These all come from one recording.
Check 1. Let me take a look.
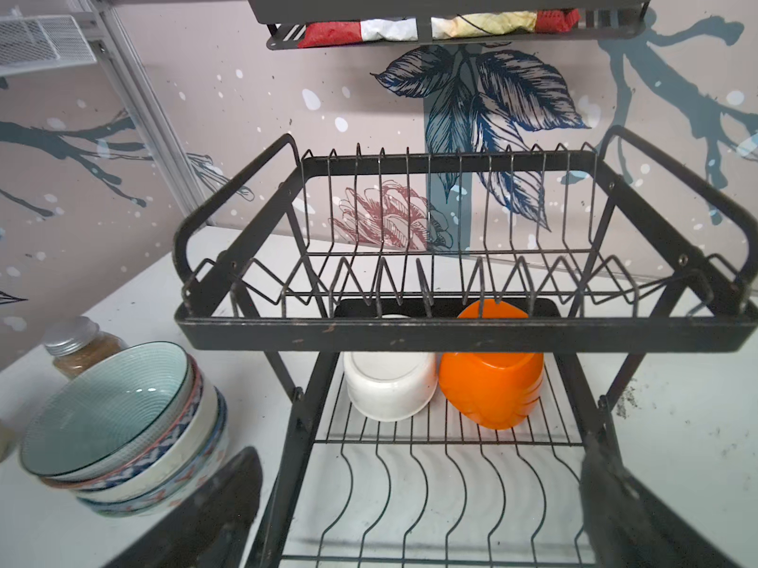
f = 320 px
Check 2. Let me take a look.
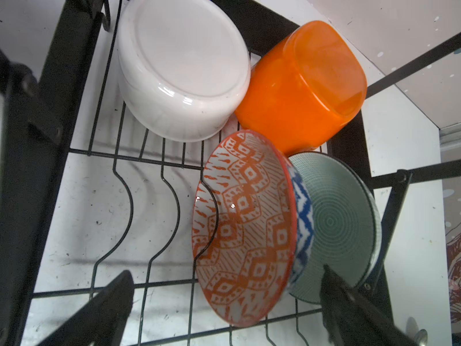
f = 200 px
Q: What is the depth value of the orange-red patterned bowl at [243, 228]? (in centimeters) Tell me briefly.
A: Around 15.6 centimeters.
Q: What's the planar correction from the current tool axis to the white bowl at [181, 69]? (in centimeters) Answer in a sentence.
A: Move 3.2 centimeters to the left and 8.5 centimeters up.
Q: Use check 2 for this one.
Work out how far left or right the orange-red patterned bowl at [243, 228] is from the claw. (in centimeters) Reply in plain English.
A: For the orange-red patterned bowl at [243, 228]: 1.4 centimeters to the right.
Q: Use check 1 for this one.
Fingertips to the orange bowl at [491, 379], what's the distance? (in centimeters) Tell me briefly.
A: 21.8 centimeters in a straight line.
